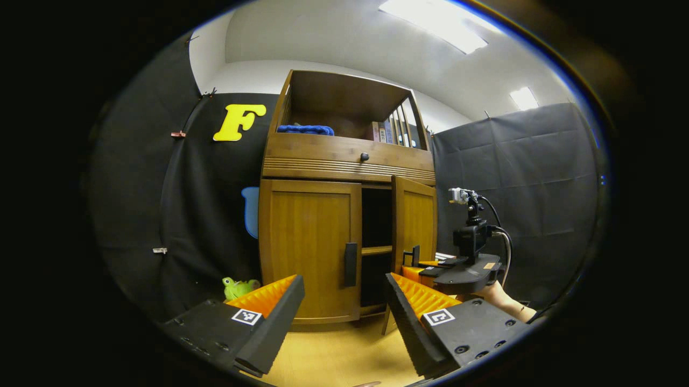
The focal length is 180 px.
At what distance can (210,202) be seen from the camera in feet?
2.336

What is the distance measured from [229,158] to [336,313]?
0.950 metres

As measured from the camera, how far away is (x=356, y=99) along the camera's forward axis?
31.07 inches

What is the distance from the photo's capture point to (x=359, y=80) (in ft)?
2.132

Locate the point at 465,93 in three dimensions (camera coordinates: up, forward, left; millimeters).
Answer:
(1786, 1691, -1920)

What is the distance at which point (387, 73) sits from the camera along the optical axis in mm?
1709

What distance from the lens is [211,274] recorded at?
64.5cm

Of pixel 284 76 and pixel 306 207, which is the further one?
pixel 284 76

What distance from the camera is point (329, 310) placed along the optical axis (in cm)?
40.9

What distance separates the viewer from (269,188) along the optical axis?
41.9cm

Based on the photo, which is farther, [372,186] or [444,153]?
[444,153]

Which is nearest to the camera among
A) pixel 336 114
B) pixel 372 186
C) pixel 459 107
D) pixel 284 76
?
pixel 372 186

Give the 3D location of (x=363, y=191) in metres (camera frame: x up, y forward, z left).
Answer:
(0.011, 0.522, -0.065)

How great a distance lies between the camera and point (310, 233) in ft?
1.418

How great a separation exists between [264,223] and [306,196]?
138 mm

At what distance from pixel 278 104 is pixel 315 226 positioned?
1.603 ft

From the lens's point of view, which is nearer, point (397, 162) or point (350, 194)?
point (350, 194)

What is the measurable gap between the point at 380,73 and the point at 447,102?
126.3cm

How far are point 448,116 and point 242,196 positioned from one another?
2854 millimetres

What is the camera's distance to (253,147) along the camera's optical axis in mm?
834

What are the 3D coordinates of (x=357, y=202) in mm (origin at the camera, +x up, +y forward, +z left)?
(-23, 468, -41)

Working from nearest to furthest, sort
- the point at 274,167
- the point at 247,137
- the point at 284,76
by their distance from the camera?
the point at 274,167
the point at 247,137
the point at 284,76

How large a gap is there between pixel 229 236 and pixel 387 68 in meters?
2.565
